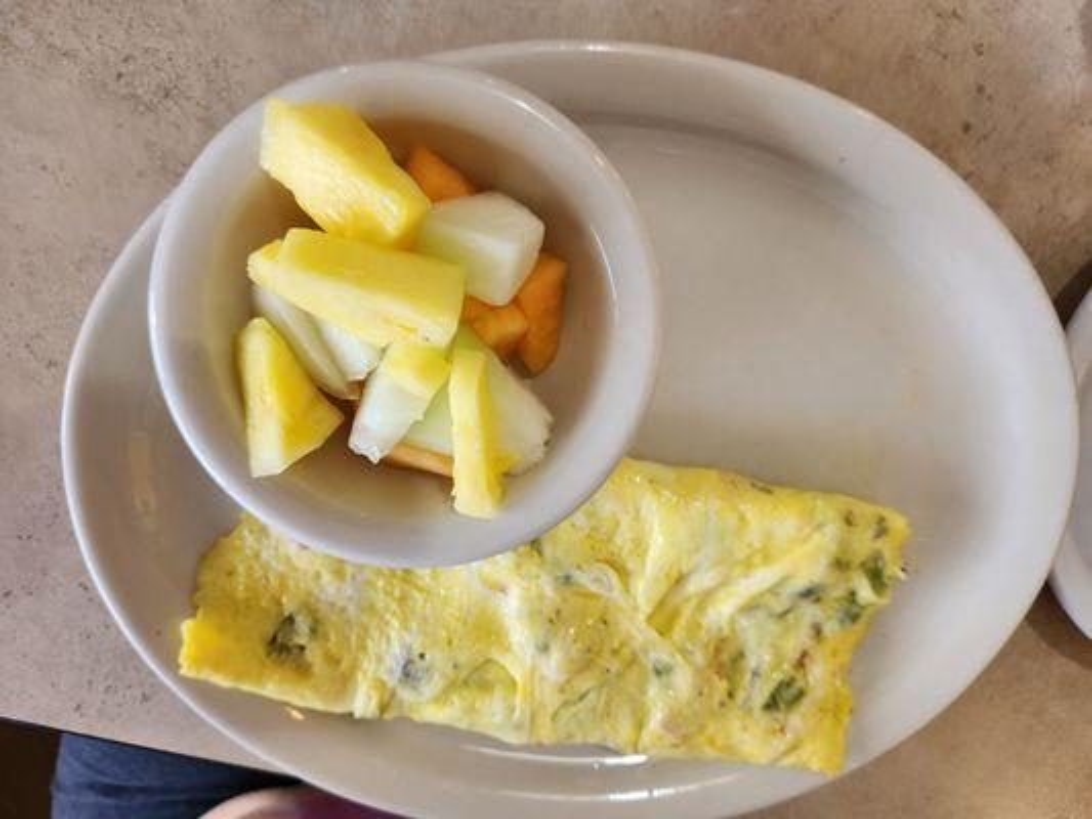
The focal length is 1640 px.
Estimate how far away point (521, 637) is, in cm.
46.7
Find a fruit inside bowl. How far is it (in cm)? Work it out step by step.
Pixel: (396, 310)
Edges: (285, 101), (494, 514)
Apparent span = √((494 - 285)² + (514 - 101)²) = 463 px
Physical span ≈ 11.2 cm
Depth = focal length × physical span / apparent span = 1640 × 11.2 / 463 = 39.7 cm
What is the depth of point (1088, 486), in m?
0.483
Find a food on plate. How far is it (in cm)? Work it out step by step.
Pixel: (578, 621)
Edges: (185, 639), (886, 602)
Apparent span = √((886 - 185)² + (639 - 602)²) = 702 px
Physical span ≈ 19.8 cm
Depth = focal length × physical span / apparent span = 1640 × 19.8 / 702 = 46.3 cm
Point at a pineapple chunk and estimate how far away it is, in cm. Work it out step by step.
Pixel: (367, 287)
Edges: (253, 256), (459, 312)
Apparent span = √((459 - 253)² + (312 - 256)²) = 213 px
Physical span ≈ 4.9 cm
Depth = focal length × physical span / apparent span = 1640 × 4.9 / 213 = 37.7 cm
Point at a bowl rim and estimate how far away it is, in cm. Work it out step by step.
Pixel: (476, 531)
Edges: (148, 289), (652, 383)
Apparent span = √((652 - 148)² + (383 - 289)²) = 513 px
Physical span ≈ 12.6 cm
Depth = focal length × physical span / apparent span = 1640 × 12.6 / 513 = 40.3 cm
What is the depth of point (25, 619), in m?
0.523
